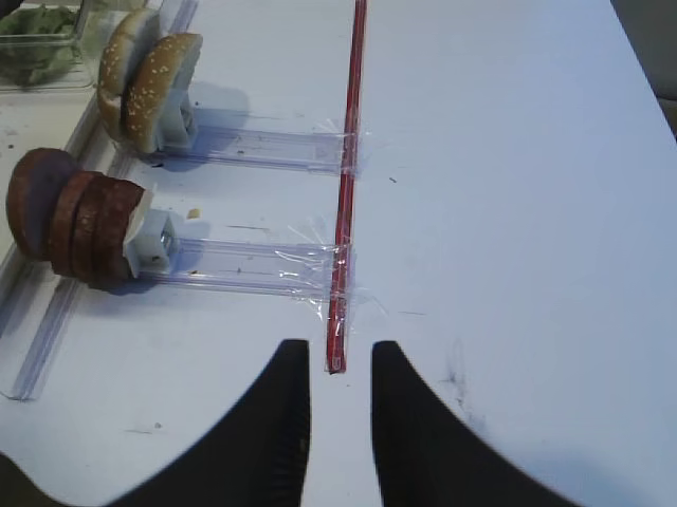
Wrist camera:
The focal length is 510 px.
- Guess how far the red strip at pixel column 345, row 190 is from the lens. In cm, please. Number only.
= 39.8
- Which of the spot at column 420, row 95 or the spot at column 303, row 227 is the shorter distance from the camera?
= spot at column 303, row 227
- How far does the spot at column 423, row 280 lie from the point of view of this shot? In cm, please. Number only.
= 35.4
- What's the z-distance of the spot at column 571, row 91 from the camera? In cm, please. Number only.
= 48.7
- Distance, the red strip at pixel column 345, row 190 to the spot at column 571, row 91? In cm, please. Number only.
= 25.1
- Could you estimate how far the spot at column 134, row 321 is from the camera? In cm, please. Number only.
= 32.5
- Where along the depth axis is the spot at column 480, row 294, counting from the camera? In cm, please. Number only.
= 35.3
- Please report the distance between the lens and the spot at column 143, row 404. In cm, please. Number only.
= 29.6
